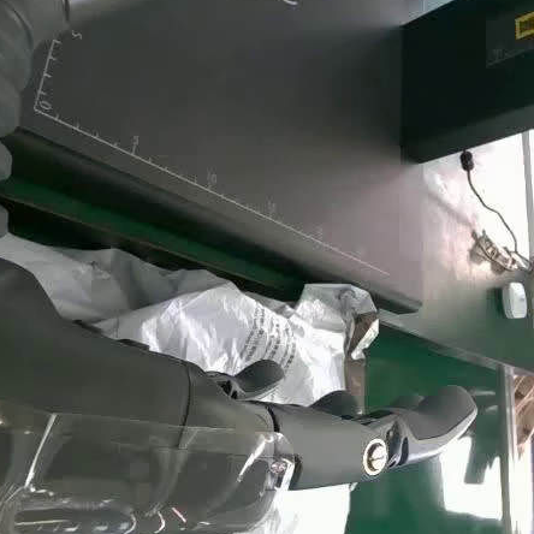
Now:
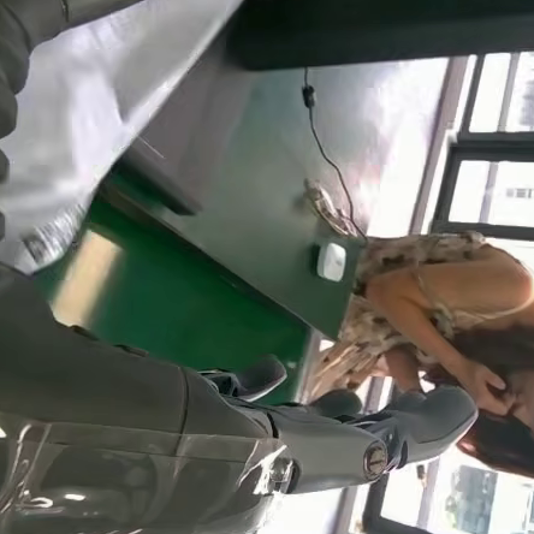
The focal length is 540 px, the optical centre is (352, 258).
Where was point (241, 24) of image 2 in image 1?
[405, 126]
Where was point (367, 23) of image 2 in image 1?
out of view
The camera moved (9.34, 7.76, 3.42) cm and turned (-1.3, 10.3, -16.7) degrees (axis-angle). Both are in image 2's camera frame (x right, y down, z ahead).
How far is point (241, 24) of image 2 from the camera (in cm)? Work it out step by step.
Same point in image 1: (405, 126)
Lens distortion: small
Corrected for the turn = (405, 126) rotated by (1.3, -10.3, 16.7) degrees = (347, 121)
Disparity in x = 347 - 241 = 106 px
Pixels from centre = 347 - 352 = -5 px
Depth = (focal length * move right - pixels from centre * move ahead) / disparity = (540 * 9.34 - (-5) * 3.42) / 106 = (5043.6 - (-17.1)) / 106 = 5060.7 / 106 = 47.7 cm
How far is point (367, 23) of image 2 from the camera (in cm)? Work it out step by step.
Same point in image 1: out of view, so can't triangulate
Depth ~ 41.1 cm
